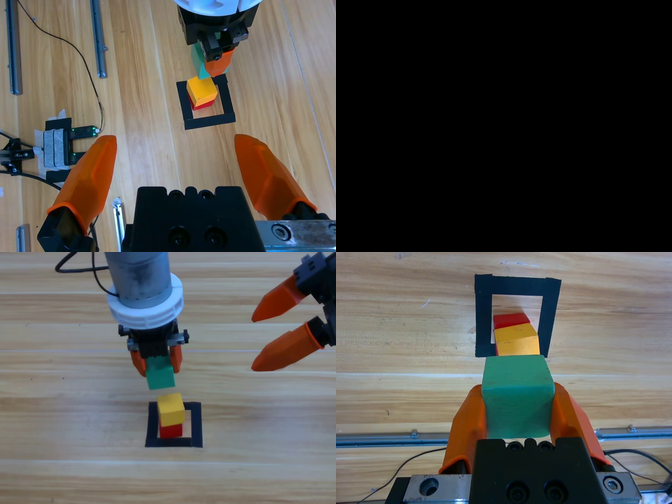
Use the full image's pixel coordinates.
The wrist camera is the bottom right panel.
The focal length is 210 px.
distance from the surface at (511, 424) to the black tape rectangle located at (483, 310), in inches? Answer in JSON.
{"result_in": 6.8}

How far is the yellow cube located at (517, 340) from me, looking through this camera, in inches? Answer in JSON.
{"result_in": 7.7}

Measure how much further back the red cube located at (510, 319) is relative to the surface at (560, 434). [inches] Answer in JSON.
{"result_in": 5.2}

Estimate, in the real 3D scene, the distance from the red cube located at (510, 319) to the green cube located at (517, 395). [inches] Answer in JSON.
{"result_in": 5.6}

How far does the camera sit from the green cube located at (517, 395), in inches? Answer in JSON.
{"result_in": 4.6}

In this picture, how far from the camera is the black tape rectangle located at (483, 310), in inches? Answer in JSON.
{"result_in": 10.0}

Tell me the distance from the viewpoint to the surface at (630, 450). [inches] Answer in JSON.
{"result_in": 16.6}

Work out how far the surface at (647, 440) is from the camera's viewpoint. [inches] Answer in JSON.
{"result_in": 16.3}

